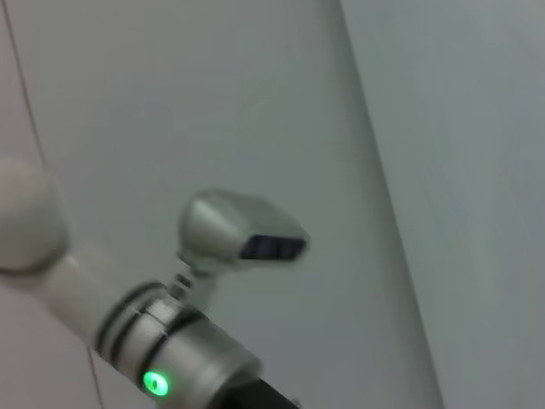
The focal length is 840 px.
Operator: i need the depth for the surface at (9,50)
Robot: 86.1 cm
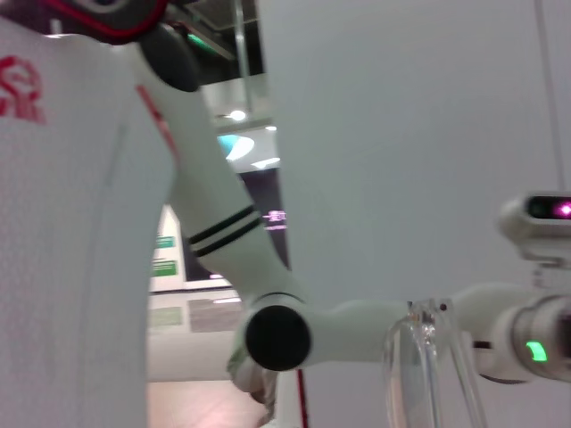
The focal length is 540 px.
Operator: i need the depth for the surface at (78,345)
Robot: 27.2 cm
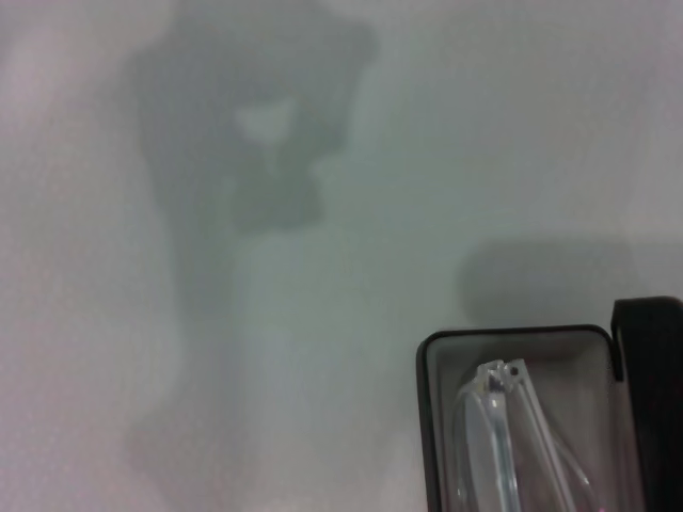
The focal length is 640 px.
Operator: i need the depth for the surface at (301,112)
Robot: 25.7 cm
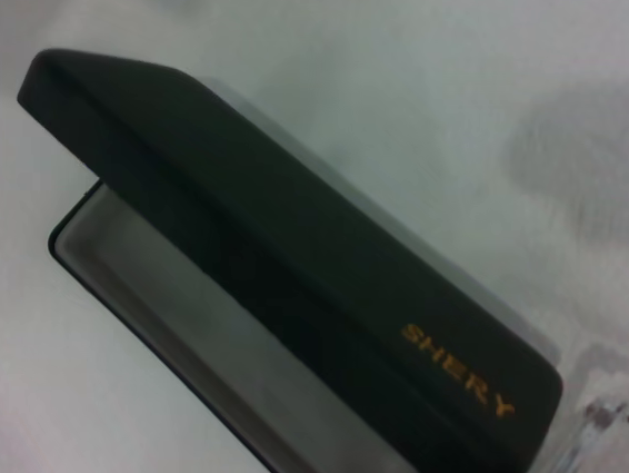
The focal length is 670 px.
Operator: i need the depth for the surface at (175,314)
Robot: 24.1 cm
